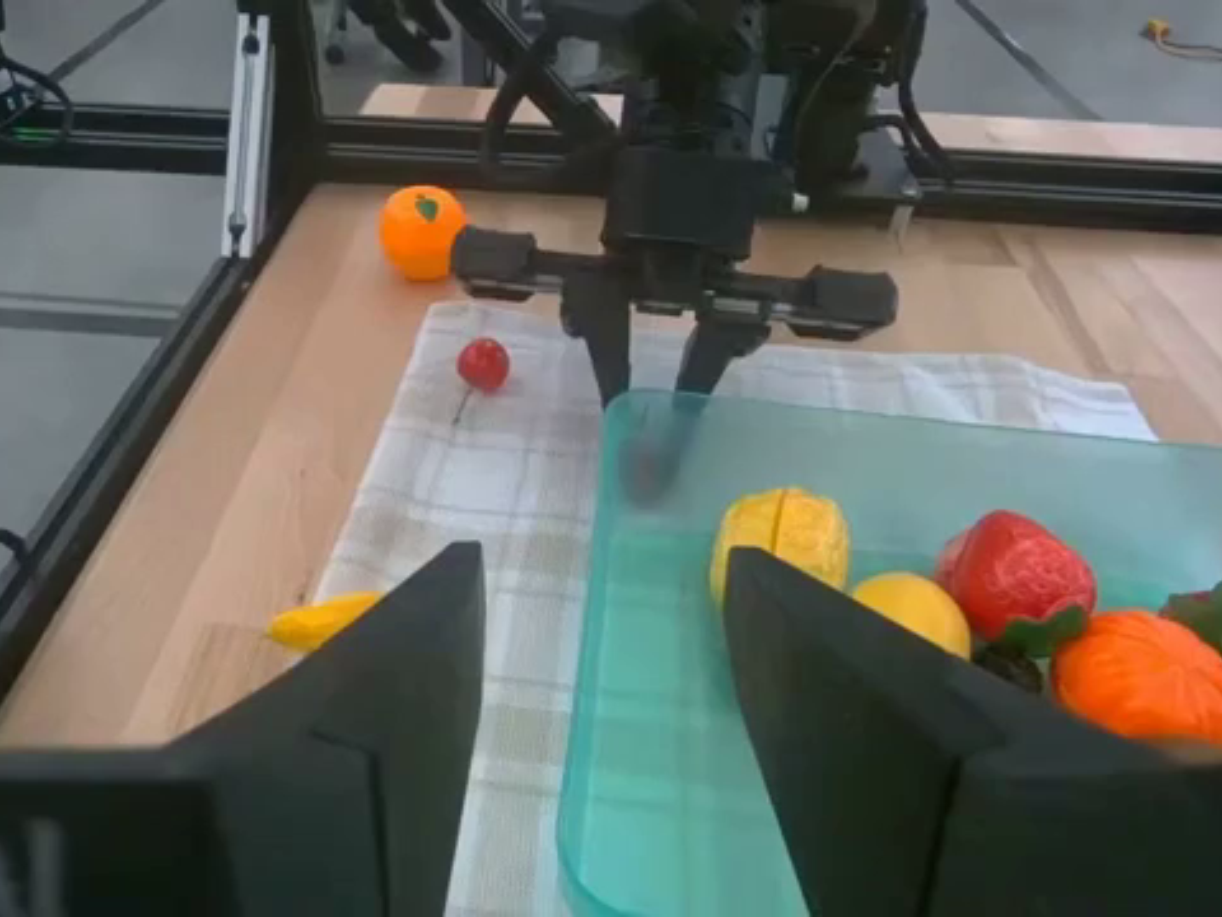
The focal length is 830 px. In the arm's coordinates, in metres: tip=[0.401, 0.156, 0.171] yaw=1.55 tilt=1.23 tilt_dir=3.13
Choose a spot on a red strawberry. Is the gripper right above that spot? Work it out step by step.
Red strawberry: pixel (1019, 574)
Where the gripper would land: below the picture
Offset right in the picture ~ 0.151 m
Offset up in the picture ~ 0.113 m
Picture right, in the arm's axes = (cos(yaw), sin(yaw)) = (cos(1.55), sin(1.55)) = (0.021, 1.000)
Picture up, in the arm's axes = (-sin(yaw), cos(yaw)) = (-1.000, 0.021)
Move = offset right * picture right + offset up * picture up = 0.151 * (0.021, 1.000) + 0.113 * (-1.000, 0.021) = (-0.110, 0.153) m
Goal = tip + move = (0.401, 0.156) + (-0.110, 0.153) = (0.291, 0.309) m
Length of the move = sqrt((-0.110)**2 + 0.153**2) = 0.188 m
Lined up (within 0.02 m)? 0.188 >= 0.02, so no
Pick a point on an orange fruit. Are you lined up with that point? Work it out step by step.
Orange fruit: pixel (1149, 686)
Where the gripper would land: below the picture
Offset right in the picture ~ 0.179 m
Offset up in the picture ~ 0.076 m
Picture right, in the arm's axes = (cos(yaw), sin(yaw)) = (cos(1.55), sin(1.55)) = (0.021, 1.000)
Picture up, in the arm's axes = (-sin(yaw), cos(yaw)) = (-1.000, 0.021)
Move = offset right * picture right + offset up * picture up = 0.179 * (0.021, 1.000) + 0.076 * (-1.000, 0.021) = (-0.072, 0.181) m
Goal = tip + move = (0.401, 0.156) + (-0.072, 0.181) = (0.329, 0.337) m
Length of the move = sqrt((-0.072)**2 + 0.181**2) = 0.195 m
Lined up (within 0.02 m)? 0.195 >= 0.02, so no
